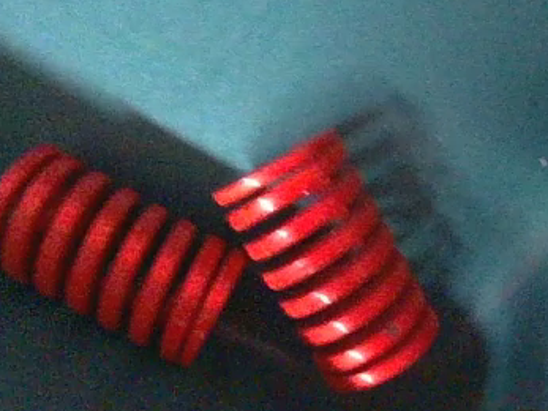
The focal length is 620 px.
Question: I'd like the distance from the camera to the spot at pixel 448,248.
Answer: 15 centimeters.

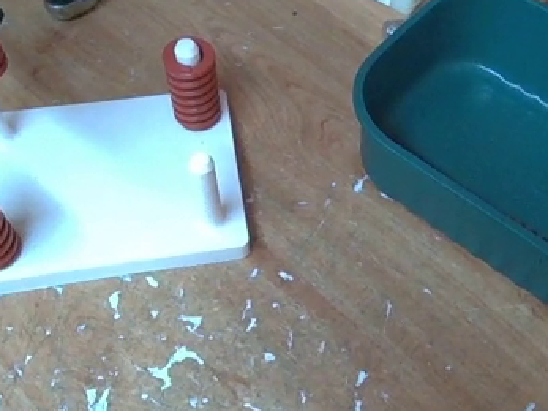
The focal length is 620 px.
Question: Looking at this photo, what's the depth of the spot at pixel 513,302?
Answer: 35 centimeters.

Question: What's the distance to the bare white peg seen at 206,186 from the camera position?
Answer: 32 centimeters.

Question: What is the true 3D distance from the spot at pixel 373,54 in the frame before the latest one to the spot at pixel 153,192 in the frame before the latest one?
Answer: 6 centimeters.

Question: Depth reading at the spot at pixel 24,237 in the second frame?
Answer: 36 centimeters.

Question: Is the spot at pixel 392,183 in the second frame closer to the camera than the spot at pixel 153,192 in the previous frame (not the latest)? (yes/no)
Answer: No.

